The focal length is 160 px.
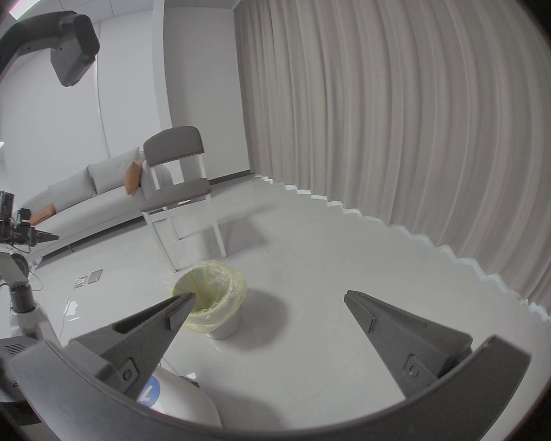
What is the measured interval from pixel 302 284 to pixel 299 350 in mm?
315

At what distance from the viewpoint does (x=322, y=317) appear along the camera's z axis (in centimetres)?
60.7

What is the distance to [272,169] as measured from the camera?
214.6 centimetres

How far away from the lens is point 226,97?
2.00 meters

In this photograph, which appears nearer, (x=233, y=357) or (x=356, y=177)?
(x=233, y=357)

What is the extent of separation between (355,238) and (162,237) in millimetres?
1535

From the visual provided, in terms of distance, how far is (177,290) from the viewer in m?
0.50

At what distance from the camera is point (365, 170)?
1125mm

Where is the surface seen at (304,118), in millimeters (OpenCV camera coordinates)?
(299, -1005, 1420)

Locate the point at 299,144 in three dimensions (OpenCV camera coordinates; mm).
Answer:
(258, -777, 1574)

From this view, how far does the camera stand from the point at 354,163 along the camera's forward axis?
1.16 metres

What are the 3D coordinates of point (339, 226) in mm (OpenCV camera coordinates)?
(476, 48, 1163)

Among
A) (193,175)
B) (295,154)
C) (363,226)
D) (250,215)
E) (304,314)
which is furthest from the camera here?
(193,175)

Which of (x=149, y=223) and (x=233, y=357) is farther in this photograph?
(x=149, y=223)

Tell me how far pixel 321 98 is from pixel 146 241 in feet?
6.51

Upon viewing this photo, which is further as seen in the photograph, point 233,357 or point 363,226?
point 363,226

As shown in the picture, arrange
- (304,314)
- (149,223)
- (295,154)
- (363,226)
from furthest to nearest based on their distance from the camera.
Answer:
(295,154) > (363,226) > (149,223) > (304,314)

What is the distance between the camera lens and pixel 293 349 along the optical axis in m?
0.51

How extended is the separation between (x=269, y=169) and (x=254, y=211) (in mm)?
917

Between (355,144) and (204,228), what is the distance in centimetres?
138.8

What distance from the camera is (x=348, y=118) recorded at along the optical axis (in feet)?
3.40

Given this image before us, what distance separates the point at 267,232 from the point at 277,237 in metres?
0.10

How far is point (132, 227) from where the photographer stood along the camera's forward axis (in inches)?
55.52
